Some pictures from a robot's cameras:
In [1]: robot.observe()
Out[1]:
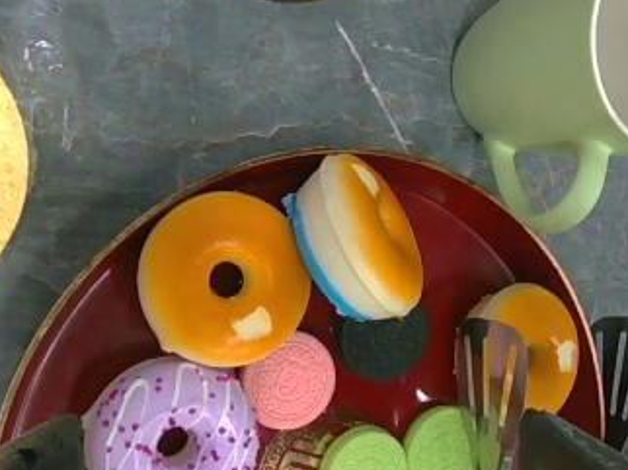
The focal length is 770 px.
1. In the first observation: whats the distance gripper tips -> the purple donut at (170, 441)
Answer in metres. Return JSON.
{"result_m": 0.18}
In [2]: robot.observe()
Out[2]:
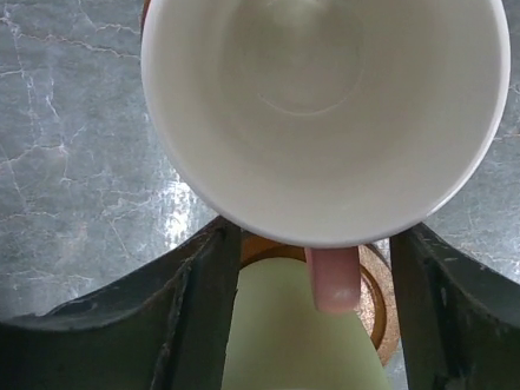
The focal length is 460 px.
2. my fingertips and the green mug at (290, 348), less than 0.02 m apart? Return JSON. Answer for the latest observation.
{"result": false}
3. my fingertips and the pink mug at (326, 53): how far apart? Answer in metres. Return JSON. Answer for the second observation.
{"result_m": 0.07}
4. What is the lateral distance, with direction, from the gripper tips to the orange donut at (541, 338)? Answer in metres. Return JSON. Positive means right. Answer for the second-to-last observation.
{"right_m": 0.11}
